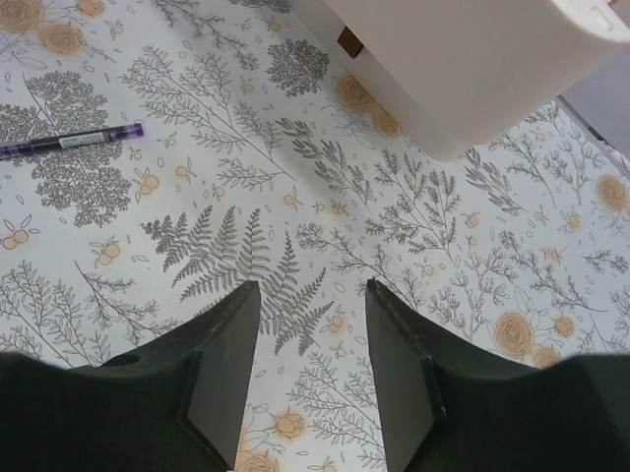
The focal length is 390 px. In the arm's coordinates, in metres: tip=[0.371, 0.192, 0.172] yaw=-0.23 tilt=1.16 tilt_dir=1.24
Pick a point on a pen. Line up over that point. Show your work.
Pen: at (12, 149)
Spot straight below the gripper: (268, 320)
Offset right in the picture ~ -0.190 m
Offset up in the picture ~ 0.114 m
Picture right, in the arm's axes = (cos(yaw), sin(yaw)) = (cos(-0.23), sin(-0.23)) = (0.974, -0.228)
Picture up, in the arm's axes = (-sin(yaw), cos(yaw)) = (0.228, 0.974)
Move = offset right * picture right + offset up * picture up = -0.190 * (0.974, -0.228) + 0.114 * (0.228, 0.974) = (-0.159, 0.154) m
New position = tip + move = (0.371, 0.192) + (-0.159, 0.154) = (0.212, 0.346) m
Length of the move = sqrt((-0.159)**2 + 0.154**2) = 0.221 m
Lined up before moving (within 0.02 m)? 0.221 >= 0.02, so no
